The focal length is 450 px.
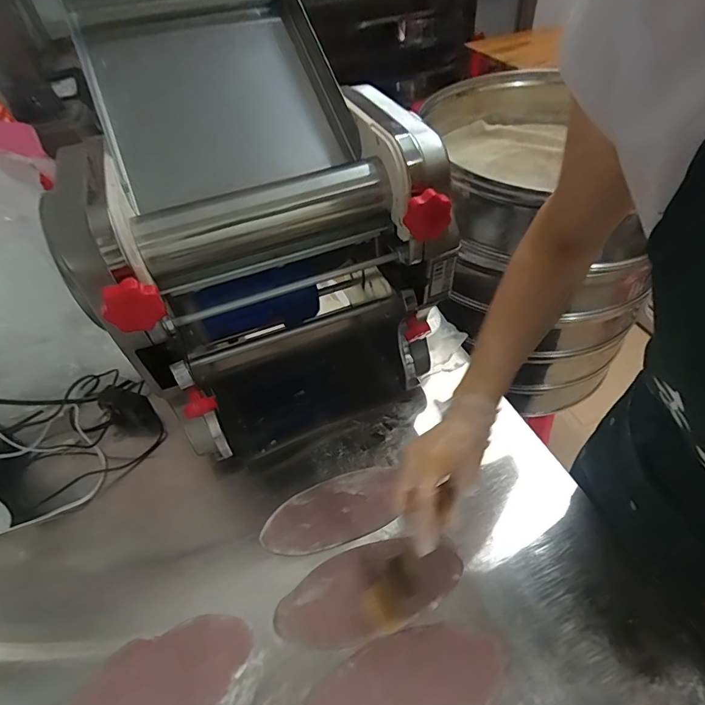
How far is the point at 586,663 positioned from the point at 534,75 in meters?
0.98

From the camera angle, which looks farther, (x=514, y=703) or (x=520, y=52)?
(x=520, y=52)

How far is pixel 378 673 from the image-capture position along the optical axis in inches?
16.50

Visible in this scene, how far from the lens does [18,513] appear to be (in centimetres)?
58.5

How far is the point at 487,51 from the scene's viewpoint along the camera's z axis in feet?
6.67

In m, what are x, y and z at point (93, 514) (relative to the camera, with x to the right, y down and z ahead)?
(-0.339, 0.216, 0.589)

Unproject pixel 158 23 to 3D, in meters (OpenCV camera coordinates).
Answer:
(-0.230, -0.390, 0.576)

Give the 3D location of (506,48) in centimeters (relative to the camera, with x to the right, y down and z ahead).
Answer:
(68.2, -132.6, 204.5)

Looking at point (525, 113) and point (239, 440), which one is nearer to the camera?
point (239, 440)

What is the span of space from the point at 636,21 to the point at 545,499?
0.75 meters

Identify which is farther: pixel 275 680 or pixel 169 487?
pixel 169 487

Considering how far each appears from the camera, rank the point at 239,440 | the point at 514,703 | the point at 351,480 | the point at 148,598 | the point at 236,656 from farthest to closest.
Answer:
the point at 148,598 > the point at 239,440 > the point at 351,480 > the point at 236,656 > the point at 514,703

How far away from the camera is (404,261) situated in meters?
0.49

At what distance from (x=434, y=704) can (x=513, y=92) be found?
111.9 centimetres

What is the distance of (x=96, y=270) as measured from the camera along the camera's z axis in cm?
38.3

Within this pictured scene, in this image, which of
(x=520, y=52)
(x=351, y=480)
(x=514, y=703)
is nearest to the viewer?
(x=514, y=703)

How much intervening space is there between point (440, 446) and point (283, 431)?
32.4 centimetres

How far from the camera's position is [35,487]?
0.64 metres

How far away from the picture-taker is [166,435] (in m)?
0.66

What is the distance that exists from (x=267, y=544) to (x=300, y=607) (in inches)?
3.31

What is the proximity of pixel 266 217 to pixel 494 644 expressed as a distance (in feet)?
1.58

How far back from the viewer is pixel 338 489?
0.56m

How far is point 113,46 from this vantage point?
56.3 cm
